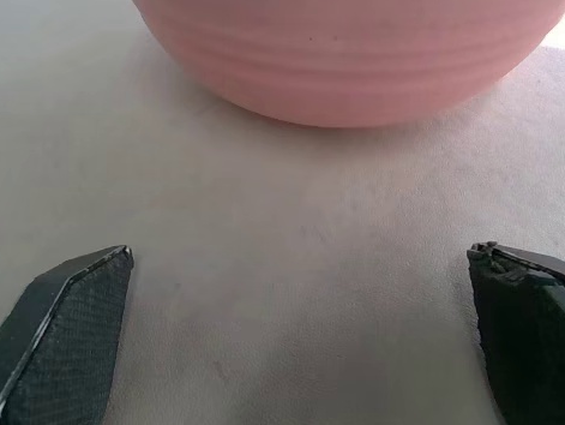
In camera coordinates, the bowl at (356, 23) has a depth of 9.7 cm.
From the viewpoint of this photo, point (379, 168) is 13.3 cm away.
Point (302, 241) sits 11.4 cm from the camera.
Taking depth into account, point (564, 91) and the bowl at (356, 23) are 10.0 cm apart.
